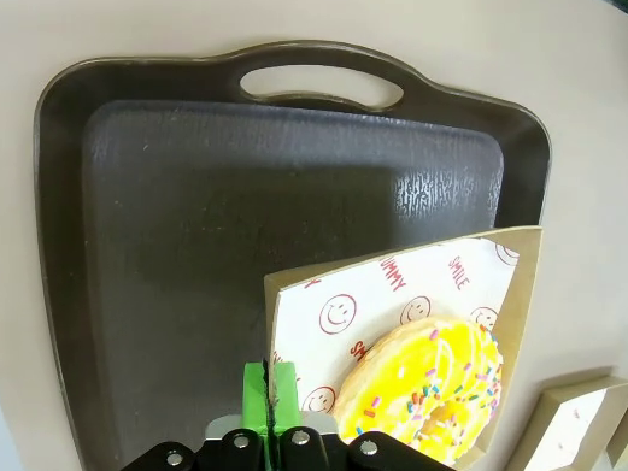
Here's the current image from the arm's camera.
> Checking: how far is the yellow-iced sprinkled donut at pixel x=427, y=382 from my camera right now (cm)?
about 16.7 cm
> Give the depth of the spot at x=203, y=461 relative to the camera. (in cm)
about 9.1 cm
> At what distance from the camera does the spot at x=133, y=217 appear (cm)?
about 22.8 cm
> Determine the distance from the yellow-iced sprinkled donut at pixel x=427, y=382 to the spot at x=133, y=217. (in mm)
about 173 mm
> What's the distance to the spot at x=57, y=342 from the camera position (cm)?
about 22.4 cm
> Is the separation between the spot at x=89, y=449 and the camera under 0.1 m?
nope
